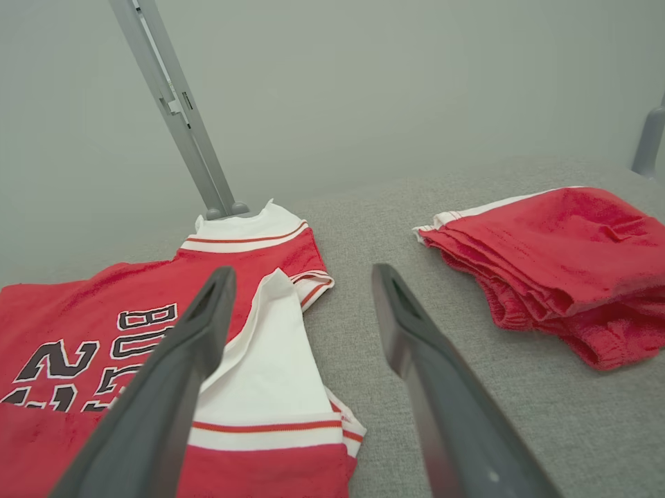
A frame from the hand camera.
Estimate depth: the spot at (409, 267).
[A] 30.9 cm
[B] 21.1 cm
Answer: A
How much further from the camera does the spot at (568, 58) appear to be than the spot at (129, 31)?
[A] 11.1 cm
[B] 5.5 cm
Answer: A
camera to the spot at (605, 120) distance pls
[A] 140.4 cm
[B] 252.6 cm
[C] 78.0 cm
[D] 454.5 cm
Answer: C
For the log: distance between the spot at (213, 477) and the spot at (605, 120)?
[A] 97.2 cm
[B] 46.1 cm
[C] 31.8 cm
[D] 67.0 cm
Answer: A
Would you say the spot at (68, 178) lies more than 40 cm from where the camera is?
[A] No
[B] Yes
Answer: B
